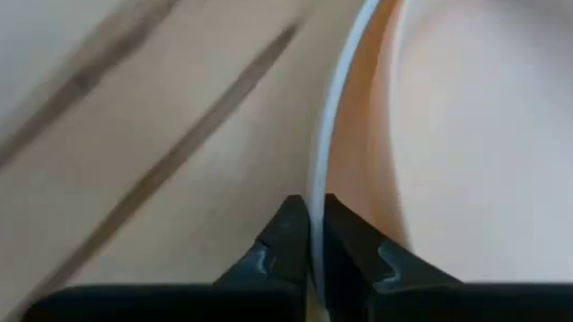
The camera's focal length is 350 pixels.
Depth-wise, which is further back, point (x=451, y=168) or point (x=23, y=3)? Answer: Point (x=451, y=168).
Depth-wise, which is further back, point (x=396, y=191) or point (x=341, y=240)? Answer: Point (x=396, y=191).
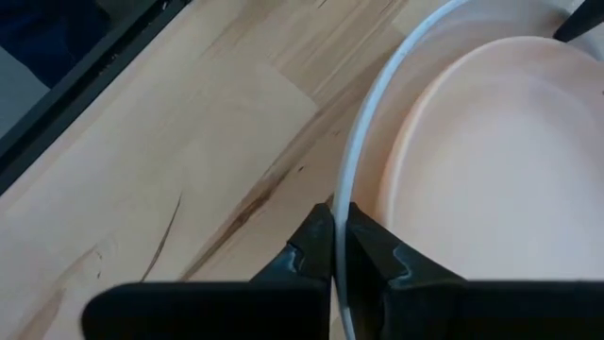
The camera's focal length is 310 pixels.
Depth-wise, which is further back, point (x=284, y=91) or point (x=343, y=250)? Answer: Point (x=284, y=91).
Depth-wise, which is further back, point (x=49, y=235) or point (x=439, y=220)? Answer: Point (x=49, y=235).
